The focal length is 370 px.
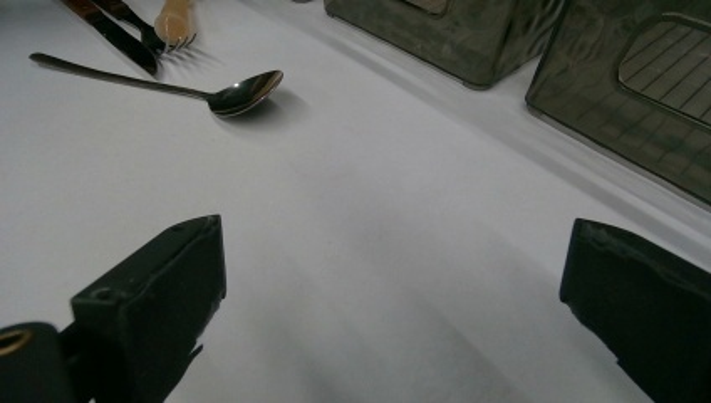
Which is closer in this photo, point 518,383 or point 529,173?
point 518,383

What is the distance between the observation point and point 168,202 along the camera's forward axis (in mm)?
162

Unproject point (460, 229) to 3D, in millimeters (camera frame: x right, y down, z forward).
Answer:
(43, 12, 151)

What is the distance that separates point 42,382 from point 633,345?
96mm

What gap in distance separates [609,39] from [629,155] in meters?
0.054

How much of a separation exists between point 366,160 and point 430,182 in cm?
3.3

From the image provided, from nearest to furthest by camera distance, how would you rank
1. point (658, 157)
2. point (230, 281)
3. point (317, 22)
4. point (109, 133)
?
point (230, 281)
point (658, 157)
point (109, 133)
point (317, 22)

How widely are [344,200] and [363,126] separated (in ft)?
0.169

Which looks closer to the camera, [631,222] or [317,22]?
[631,222]

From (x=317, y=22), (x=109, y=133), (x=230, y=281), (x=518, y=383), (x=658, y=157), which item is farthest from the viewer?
(x=317, y=22)

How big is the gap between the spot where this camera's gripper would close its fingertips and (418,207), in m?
0.050

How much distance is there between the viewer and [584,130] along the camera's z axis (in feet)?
0.591

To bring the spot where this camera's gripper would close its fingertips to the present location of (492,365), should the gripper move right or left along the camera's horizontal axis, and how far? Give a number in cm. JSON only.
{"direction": "right", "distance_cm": 3.5}

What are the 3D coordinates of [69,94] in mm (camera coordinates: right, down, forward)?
(-171, -64, 217)

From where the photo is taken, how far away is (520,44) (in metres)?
0.207

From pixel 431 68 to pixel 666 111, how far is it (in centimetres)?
12.2

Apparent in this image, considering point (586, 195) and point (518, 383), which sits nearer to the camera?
point (518, 383)

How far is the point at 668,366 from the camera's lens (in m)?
0.064

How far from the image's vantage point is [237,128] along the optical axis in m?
0.194

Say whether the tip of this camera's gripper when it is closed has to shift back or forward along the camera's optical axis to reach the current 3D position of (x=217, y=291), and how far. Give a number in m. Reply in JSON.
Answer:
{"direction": "back", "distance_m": 0.033}

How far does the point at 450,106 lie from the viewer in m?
0.203

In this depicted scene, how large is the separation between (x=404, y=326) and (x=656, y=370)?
0.071 m

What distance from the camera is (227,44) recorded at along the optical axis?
0.252 meters

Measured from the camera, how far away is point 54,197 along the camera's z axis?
16.5 centimetres

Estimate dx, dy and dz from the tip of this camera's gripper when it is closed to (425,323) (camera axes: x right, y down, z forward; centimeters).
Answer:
(1.5, 3.6, 1.4)

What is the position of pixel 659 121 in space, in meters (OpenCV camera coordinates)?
(0.129, -0.034, 0.154)

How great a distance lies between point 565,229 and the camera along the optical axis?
0.150 metres
